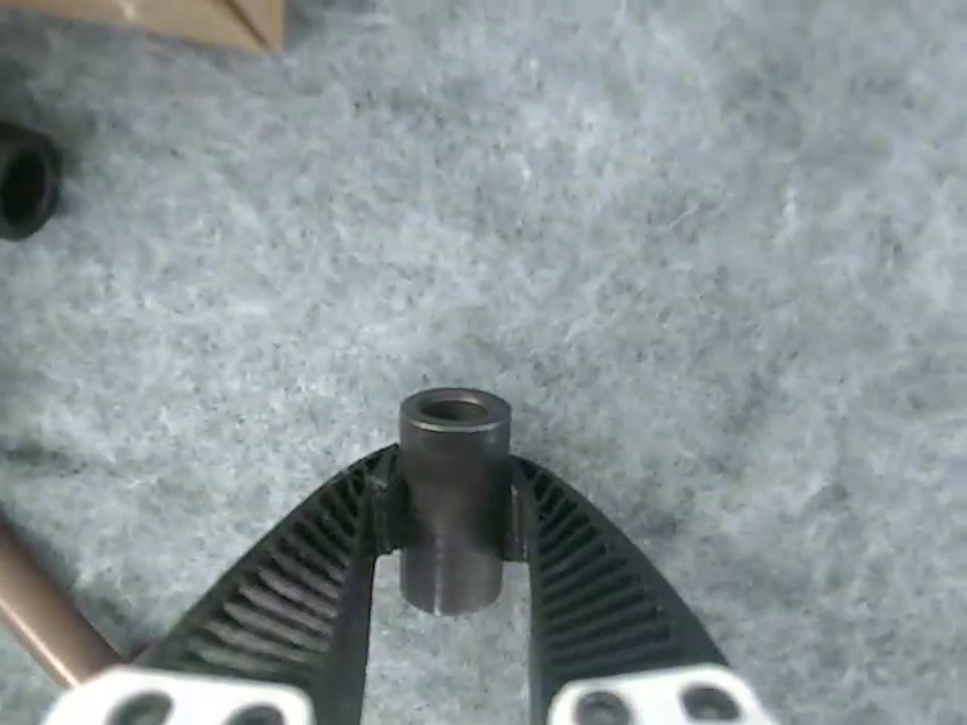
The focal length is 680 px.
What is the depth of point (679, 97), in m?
0.121
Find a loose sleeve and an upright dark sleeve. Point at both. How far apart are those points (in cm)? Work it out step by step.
Loose sleeve: pixel (23, 180), depth: about 11.4 cm
Upright dark sleeve: pixel (455, 425), depth: about 11.0 cm
Offset across the image: about 8.3 cm
Depth offset = 11.4 - 11.0 = 0.4 cm
Total distance = sqrt(offset across the image^2 + depth offset^2) = sqrt(8.3^2 + 0.4^2) = 8.3 cm
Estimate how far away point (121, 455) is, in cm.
13.0
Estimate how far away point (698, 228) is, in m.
0.125
